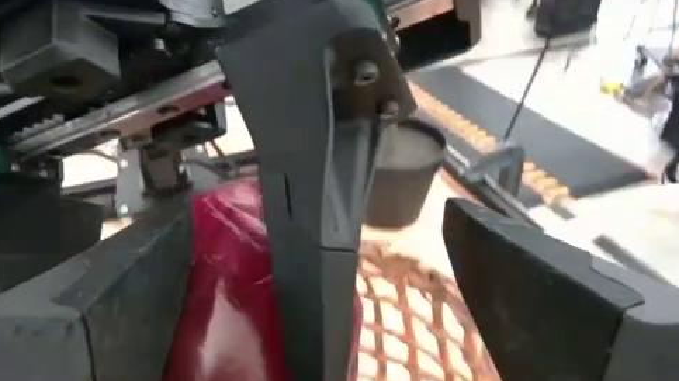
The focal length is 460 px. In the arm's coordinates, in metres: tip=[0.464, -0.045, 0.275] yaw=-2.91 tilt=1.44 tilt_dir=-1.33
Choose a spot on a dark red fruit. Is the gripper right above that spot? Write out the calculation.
Dark red fruit: at (229, 274)
Going straight down, the gripper lands at: (325, 215)
Offset right in the image ~ -0.023 m
Offset up in the image ~ -0.013 m
Image right, in the arm's axes = (cos(yaw), sin(yaw)) = (cos(-2.91), sin(-2.91)) = (-0.973, -0.230)
Image up, in the arm's axes = (-sin(yaw), cos(yaw)) = (0.230, -0.973)
Move = offset right * image right + offset up * image up = -0.023 * (-0.973, -0.230) + (-0.013) * (0.230, -0.973) = (0.019, 0.018) m
Target = tip + move = (0.464, -0.045) + (0.019, 0.018) = (0.483, -0.027) m
Distance to move = sqrt(0.019**2 + 0.018**2) = 0.026 m
Lined up (within 0.02 m)? 0.026 >= 0.02, so no
